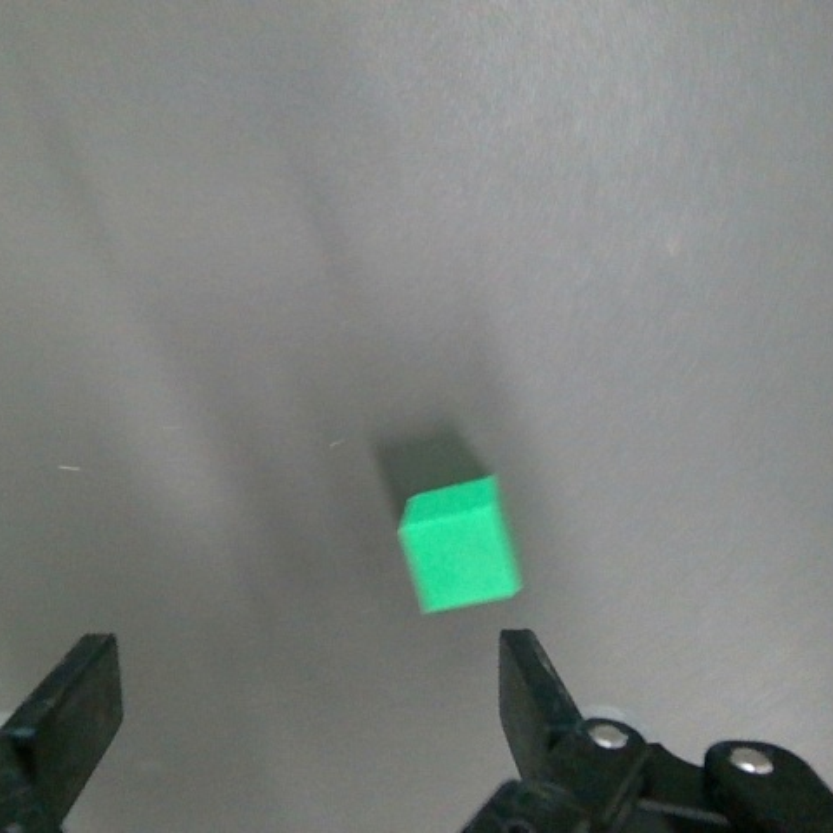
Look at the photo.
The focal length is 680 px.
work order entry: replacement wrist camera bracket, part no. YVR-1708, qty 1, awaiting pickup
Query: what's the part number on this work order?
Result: it's YVR-1708
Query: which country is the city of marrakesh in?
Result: morocco
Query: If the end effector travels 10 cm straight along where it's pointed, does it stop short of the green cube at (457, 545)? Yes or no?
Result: no
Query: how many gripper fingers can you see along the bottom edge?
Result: there are two gripper fingers in view.
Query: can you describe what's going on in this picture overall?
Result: a small bright block sits on a plain grey surface, casting a dark shadow behind it. the black fingers of an open gripper reach in from the bottom corners, and nothing is being held.
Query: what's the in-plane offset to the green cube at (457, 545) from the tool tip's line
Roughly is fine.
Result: right: 5 cm / up: 1 cm
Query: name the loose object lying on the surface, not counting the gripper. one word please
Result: cube
